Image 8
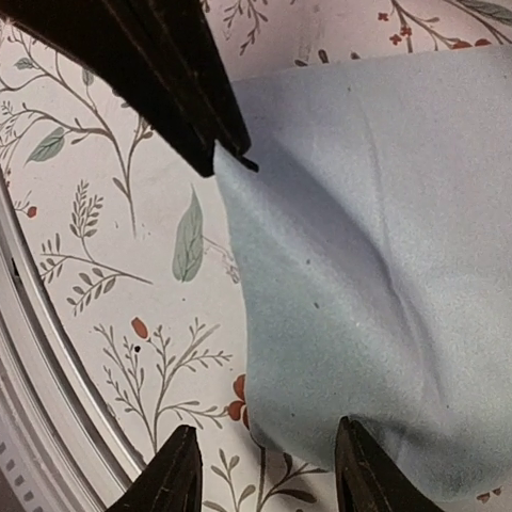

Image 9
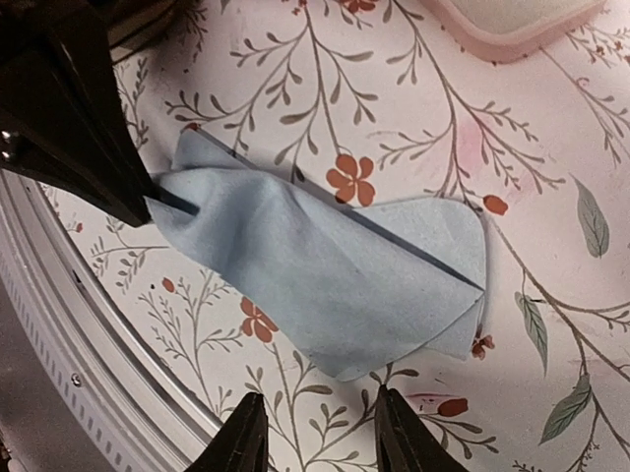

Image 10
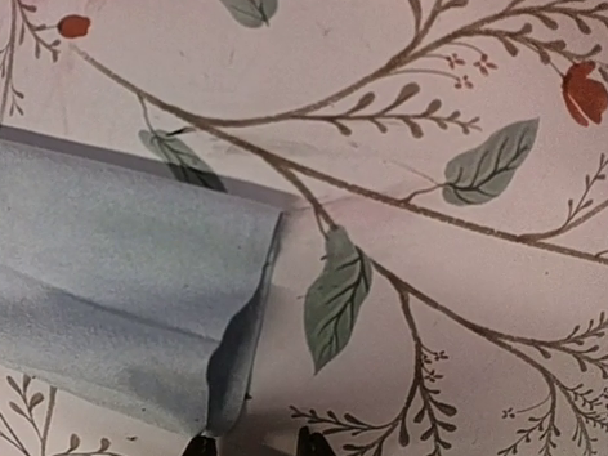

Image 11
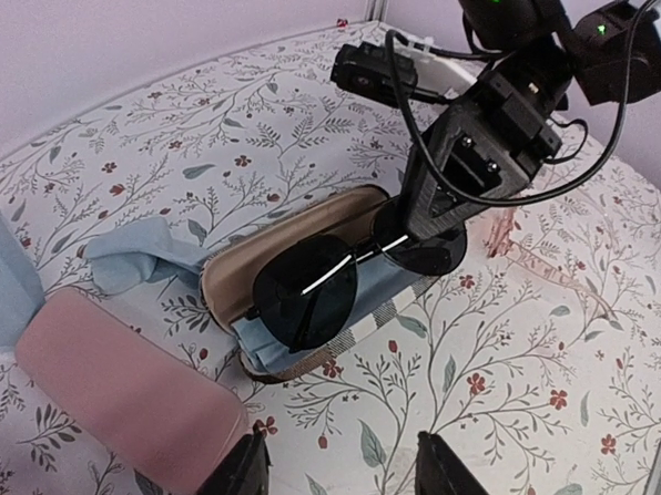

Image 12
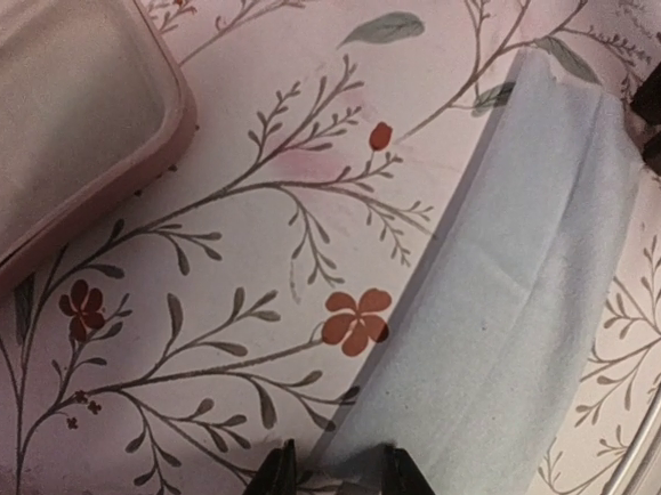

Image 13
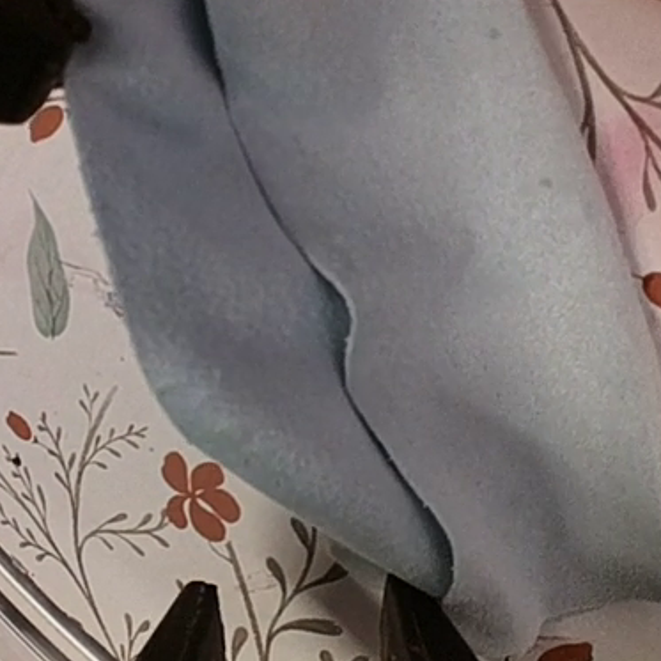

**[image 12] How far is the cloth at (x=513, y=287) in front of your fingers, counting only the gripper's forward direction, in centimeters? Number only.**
2.8

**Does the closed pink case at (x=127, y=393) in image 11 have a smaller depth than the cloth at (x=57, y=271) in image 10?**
no

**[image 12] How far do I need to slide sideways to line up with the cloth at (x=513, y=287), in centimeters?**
right: 4.9

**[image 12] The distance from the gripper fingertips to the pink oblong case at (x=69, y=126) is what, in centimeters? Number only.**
11.8

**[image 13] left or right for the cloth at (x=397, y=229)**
right

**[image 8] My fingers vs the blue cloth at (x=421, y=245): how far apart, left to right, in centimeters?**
right: 4.2

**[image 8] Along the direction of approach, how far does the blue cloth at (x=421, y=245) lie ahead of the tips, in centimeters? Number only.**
2.3

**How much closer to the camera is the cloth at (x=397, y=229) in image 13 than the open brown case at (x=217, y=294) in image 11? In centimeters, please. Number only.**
13.8

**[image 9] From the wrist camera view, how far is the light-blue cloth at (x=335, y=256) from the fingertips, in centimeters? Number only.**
4.8

